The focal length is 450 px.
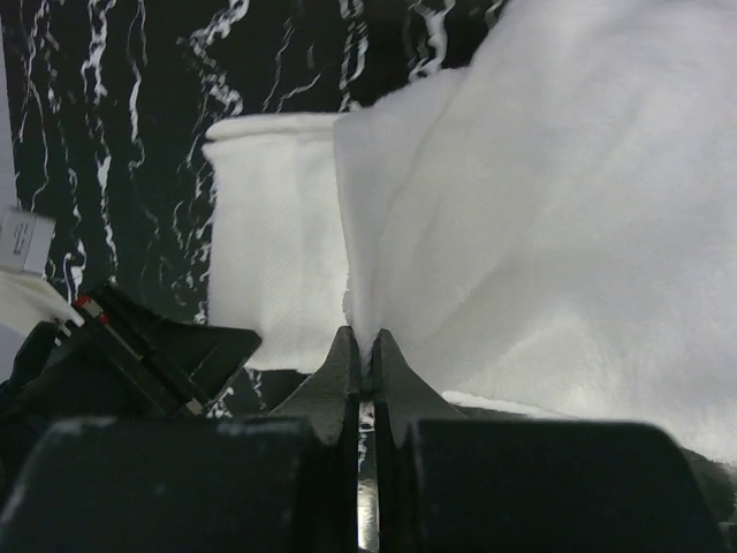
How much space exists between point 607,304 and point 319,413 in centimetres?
24.0

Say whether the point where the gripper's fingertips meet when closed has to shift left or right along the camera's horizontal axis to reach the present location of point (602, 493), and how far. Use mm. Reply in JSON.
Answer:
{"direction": "right", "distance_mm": 18}

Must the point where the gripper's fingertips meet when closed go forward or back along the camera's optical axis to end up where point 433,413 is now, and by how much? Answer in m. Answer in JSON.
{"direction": "back", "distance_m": 0.069}

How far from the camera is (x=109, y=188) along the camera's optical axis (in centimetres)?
40.2

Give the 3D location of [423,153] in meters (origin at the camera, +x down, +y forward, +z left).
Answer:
(-0.079, 0.279, -0.031)

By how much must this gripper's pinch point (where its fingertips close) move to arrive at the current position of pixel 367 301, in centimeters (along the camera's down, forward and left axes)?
(-1.3, 0.4, 0.0)

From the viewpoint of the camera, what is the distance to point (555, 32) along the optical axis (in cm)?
25.9

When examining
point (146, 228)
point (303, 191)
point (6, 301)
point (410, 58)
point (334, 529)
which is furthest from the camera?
point (146, 228)

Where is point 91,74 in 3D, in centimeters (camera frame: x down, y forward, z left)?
(-17.8, 38.2, 24.2)

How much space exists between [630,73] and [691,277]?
0.121 m

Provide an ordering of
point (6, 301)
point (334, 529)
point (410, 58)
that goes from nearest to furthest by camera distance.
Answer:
point (334, 529) → point (6, 301) → point (410, 58)

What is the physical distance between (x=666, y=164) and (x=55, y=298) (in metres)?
0.348

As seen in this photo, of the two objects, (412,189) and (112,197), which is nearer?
(412,189)

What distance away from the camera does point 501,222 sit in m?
0.277

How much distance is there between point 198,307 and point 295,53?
225 millimetres

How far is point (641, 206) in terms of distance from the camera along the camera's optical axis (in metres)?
0.262

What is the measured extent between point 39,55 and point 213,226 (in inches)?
8.87

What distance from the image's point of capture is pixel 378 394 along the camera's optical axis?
0.092m

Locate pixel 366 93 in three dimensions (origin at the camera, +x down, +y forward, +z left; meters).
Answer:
(-0.132, 0.316, 0.004)

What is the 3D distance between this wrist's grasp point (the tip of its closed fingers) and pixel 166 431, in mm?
116

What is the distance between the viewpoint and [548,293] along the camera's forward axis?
27.3cm

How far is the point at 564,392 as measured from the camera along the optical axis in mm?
273

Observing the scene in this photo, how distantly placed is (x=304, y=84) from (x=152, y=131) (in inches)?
5.70

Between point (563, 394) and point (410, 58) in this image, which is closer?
point (563, 394)

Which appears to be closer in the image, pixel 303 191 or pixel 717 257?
pixel 717 257

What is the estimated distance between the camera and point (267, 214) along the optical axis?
1.152 feet

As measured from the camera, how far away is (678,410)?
0.850ft
